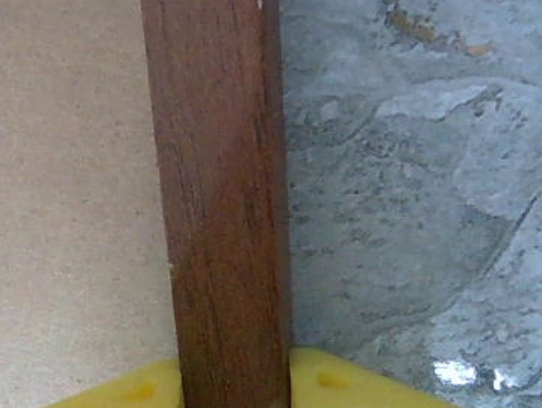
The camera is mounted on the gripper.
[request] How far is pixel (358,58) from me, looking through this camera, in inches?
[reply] 3.3
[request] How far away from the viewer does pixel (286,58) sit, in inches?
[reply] 3.3
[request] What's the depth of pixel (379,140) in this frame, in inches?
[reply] 3.4
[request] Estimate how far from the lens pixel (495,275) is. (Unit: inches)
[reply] 3.6
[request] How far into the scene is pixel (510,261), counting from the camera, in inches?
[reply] 3.6
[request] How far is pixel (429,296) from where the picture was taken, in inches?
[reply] 3.7
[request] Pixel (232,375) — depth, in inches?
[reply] 3.3
